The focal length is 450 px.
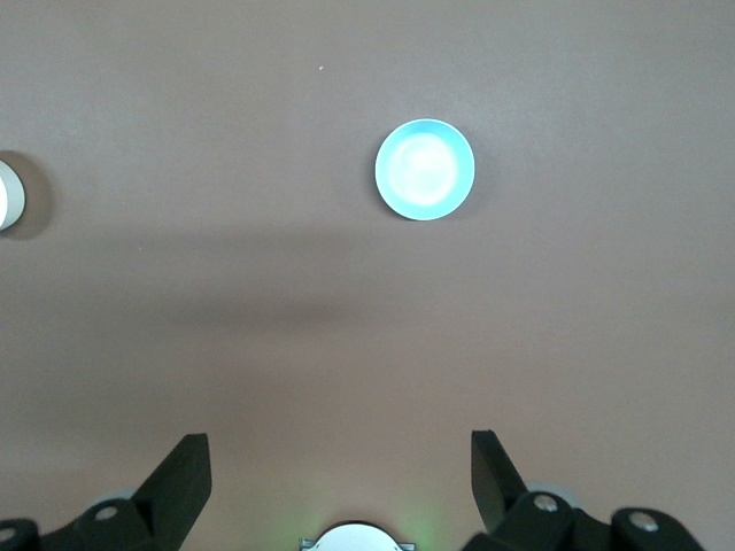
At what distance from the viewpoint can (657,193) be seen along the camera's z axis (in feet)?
1.874

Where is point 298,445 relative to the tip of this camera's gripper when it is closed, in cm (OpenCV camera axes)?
(-9.9, 19.6, 50.9)

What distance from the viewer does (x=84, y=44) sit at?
0.552m

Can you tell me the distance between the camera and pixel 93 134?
22.72 inches

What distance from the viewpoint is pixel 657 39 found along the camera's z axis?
0.530 meters

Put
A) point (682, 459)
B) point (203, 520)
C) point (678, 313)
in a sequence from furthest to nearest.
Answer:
1. point (203, 520)
2. point (682, 459)
3. point (678, 313)

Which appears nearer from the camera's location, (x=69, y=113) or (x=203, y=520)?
(x=69, y=113)

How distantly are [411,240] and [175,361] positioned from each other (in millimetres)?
386

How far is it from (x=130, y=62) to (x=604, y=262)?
0.668 m

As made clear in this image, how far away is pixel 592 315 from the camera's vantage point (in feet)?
2.008

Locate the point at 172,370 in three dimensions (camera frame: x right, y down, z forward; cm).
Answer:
(-29.1, 13.7, 65.2)

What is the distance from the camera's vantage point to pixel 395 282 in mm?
611

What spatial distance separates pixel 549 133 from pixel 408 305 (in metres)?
0.288

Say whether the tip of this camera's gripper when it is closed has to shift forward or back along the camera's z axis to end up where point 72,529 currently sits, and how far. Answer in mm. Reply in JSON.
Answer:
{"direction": "back", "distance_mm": 64}

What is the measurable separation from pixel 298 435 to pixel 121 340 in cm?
29.5

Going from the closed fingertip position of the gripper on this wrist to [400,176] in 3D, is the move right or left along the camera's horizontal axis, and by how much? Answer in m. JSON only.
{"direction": "right", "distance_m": 0.049}

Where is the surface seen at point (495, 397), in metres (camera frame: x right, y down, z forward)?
(0.182, 0.175, 0.645)

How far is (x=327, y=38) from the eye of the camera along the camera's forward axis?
1.778ft

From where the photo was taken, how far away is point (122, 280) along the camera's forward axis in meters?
0.623

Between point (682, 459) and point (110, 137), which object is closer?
point (110, 137)

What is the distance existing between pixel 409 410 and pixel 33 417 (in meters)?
0.576

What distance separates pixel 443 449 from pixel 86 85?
2.297 ft

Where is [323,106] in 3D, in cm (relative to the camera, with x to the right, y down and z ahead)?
(-6.0, -21.7, 56.1)

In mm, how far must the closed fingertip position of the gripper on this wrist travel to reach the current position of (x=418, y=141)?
464

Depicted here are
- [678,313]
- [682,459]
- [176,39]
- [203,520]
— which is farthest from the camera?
[203,520]

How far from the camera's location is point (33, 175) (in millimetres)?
591

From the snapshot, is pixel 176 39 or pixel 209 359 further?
pixel 209 359
